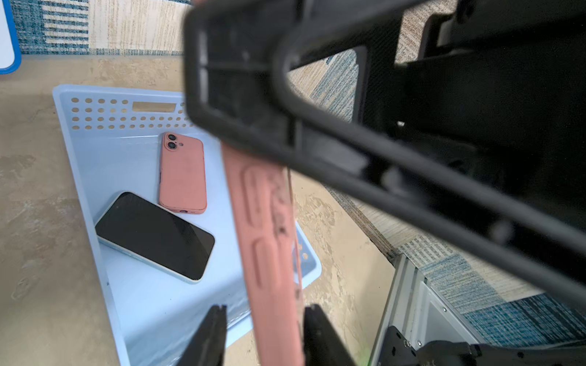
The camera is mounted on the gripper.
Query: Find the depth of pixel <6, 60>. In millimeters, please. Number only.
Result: 225
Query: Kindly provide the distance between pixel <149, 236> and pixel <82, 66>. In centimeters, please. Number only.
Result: 34.3
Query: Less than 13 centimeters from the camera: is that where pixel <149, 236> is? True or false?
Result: False
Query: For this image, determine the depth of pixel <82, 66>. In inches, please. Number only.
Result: 15.8
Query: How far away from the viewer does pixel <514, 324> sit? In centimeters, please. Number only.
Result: 55.2
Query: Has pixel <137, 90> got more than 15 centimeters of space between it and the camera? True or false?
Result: True
